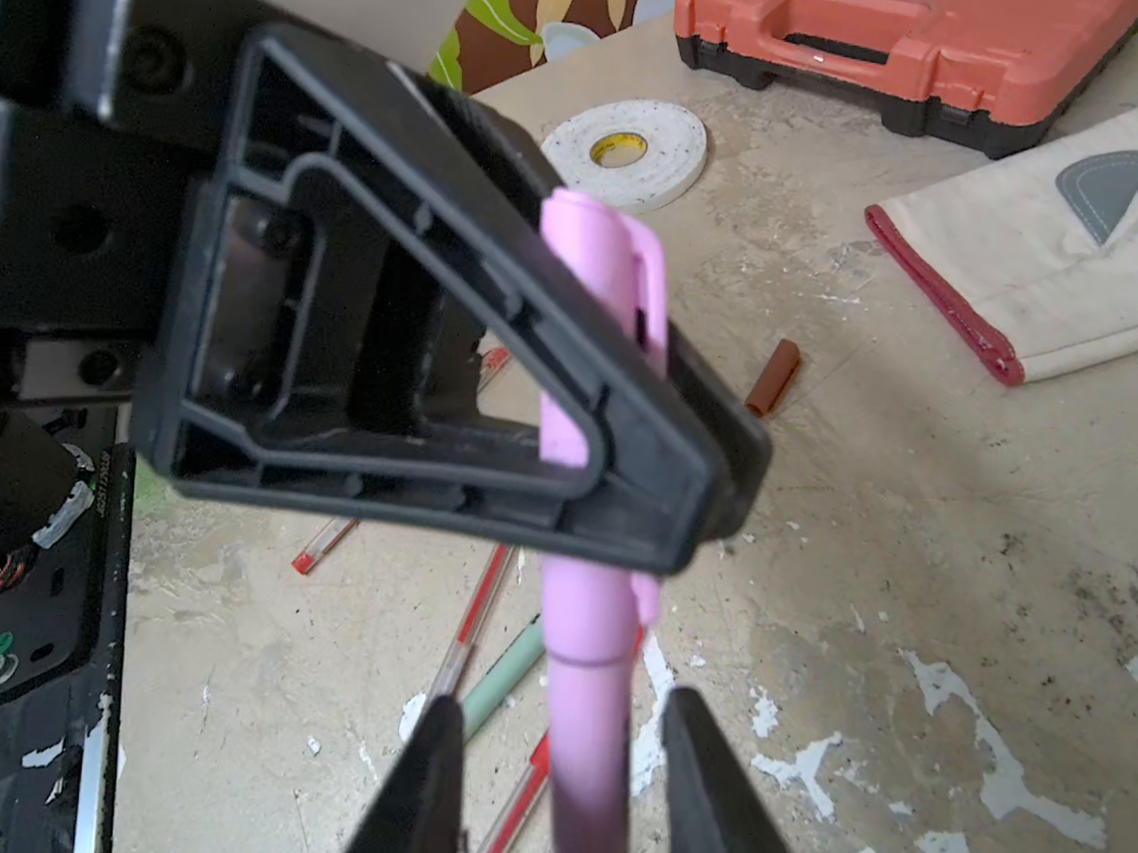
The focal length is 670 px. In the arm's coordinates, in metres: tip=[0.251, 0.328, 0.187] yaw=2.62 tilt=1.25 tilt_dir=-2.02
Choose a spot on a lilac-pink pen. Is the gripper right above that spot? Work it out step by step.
Lilac-pink pen: at (601, 601)
Going straight down, the gripper lands at: (558, 731)
Gap right in the picture ~ 0.009 m
Gap up in the picture ~ 0.009 m
Picture right, in the arm's axes = (cos(yaw), sin(yaw)) = (cos(2.62), sin(2.62)) = (-0.867, 0.498)
Picture up, in the arm's axes = (-sin(yaw), cos(yaw)) = (-0.498, -0.867)
Move = gap right * picture right + gap up * picture up = 0.009 * (-0.867, 0.498) + 0.009 * (-0.498, -0.867) = (-0.012, -0.003) m
Target = tip + move = (0.251, 0.328) + (-0.012, -0.003) = (0.239, 0.325) m
Distance to move = sqrt((-0.012)**2 + (-0.003)**2) = 0.012 m
Lined up (within 0.02 m)? 0.012 < 0.02, so yes
